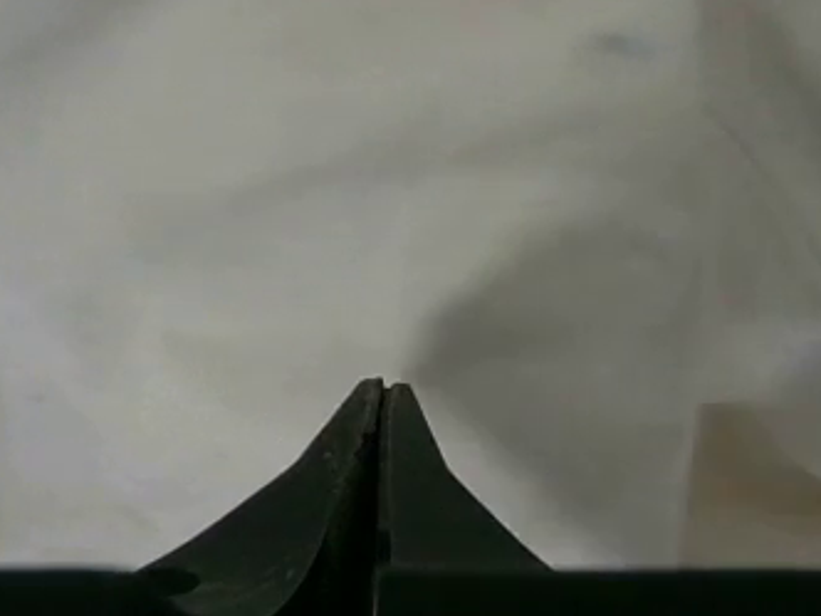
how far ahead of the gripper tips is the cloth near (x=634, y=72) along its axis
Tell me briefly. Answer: Still 1.6 centimetres.
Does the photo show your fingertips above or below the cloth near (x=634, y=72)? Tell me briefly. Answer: The fingertips appear below the cloth near (x=634, y=72) in the photo.
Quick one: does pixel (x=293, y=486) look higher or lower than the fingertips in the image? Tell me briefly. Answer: In the image, pixel (x=293, y=486) appears lower than the fingertips.
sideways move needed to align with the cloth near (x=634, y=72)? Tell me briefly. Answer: Estimate: 3.2 centimetres right.
